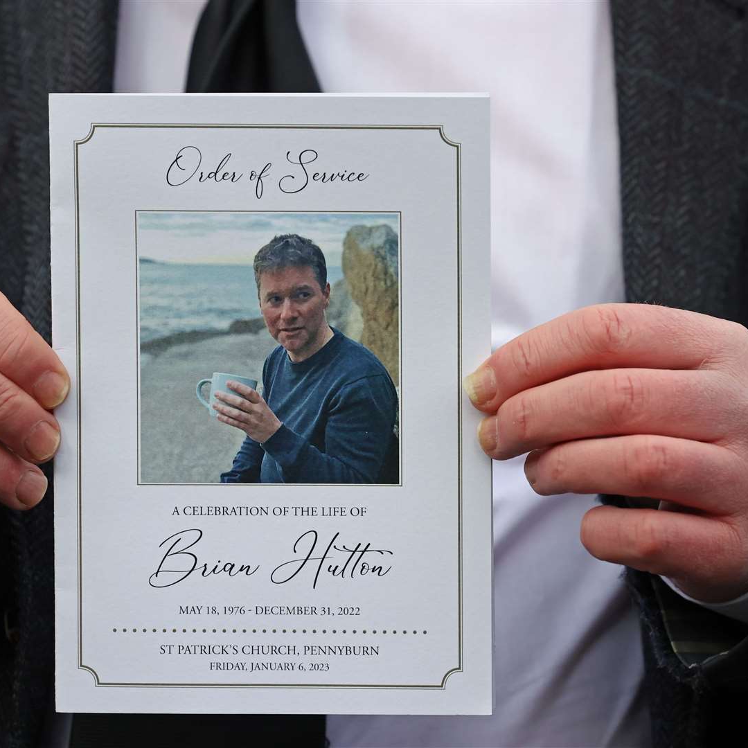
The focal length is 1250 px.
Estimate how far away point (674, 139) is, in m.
0.499
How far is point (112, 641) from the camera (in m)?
0.416
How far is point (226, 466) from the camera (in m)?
0.414
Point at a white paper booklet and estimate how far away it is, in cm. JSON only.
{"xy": [270, 404], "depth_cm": 41.2}
